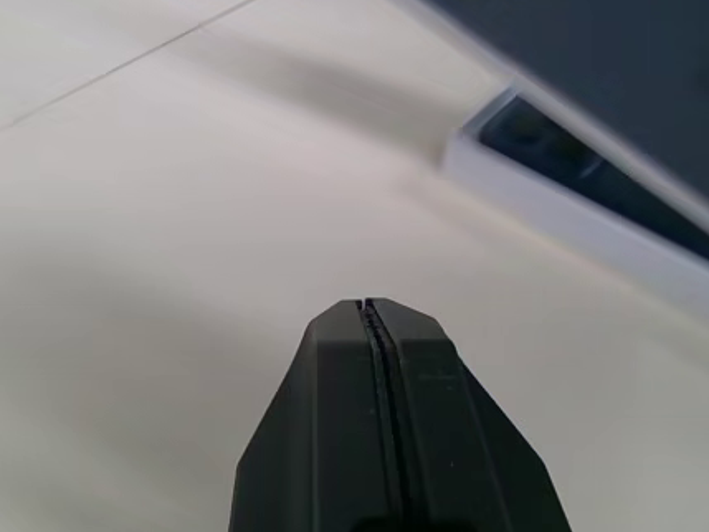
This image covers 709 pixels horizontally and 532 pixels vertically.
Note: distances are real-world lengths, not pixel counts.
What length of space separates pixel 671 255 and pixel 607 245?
0.77 inches

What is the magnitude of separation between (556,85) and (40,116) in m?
0.20

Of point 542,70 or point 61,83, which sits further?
point 61,83

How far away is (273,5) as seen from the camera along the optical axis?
311 mm

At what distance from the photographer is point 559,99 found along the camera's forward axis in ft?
0.54

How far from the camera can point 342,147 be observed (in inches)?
9.85

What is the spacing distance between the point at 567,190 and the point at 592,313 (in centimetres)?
4.2

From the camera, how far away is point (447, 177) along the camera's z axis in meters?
0.24

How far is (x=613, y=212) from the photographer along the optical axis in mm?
222

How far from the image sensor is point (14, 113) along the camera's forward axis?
256mm

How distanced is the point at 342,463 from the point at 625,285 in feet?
0.59

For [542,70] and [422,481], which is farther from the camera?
[542,70]

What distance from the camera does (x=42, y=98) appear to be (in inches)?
10.33

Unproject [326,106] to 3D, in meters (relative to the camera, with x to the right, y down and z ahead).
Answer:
(-0.012, -0.065, 0.264)

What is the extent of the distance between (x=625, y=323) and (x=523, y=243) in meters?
0.04

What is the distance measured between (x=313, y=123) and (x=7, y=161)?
0.392 feet

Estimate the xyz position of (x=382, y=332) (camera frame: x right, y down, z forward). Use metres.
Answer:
(0.003, 0.008, 0.080)

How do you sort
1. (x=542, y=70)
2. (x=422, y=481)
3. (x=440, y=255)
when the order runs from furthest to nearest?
(x=440, y=255) > (x=542, y=70) > (x=422, y=481)

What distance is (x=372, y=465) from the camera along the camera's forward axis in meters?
0.06

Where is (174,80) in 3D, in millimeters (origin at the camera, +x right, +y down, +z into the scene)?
(-77, -80, 272)

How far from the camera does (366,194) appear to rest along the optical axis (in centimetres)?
23.7

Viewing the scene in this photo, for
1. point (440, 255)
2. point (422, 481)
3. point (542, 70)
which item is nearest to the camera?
point (422, 481)
